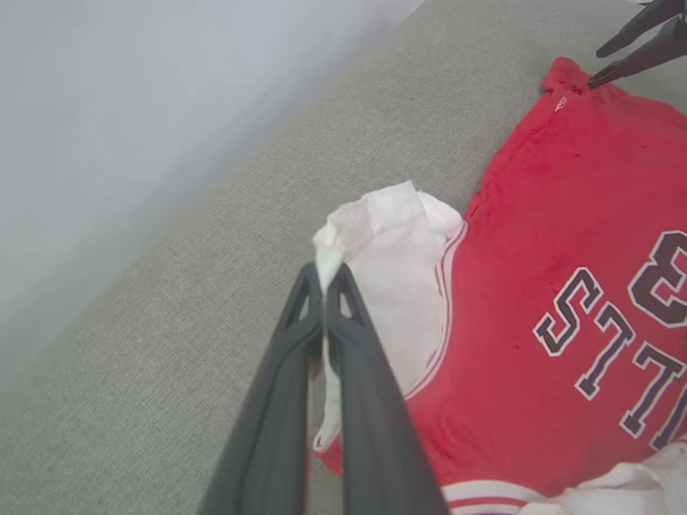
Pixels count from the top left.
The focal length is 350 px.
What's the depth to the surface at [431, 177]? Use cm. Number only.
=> 31.1
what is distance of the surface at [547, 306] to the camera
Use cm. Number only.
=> 24.6
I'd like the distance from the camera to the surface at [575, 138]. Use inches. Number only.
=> 12.3
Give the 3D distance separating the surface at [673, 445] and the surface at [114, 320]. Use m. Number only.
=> 0.399
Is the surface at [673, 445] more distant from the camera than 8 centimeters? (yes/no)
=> Yes
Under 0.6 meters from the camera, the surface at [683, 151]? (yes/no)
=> Yes
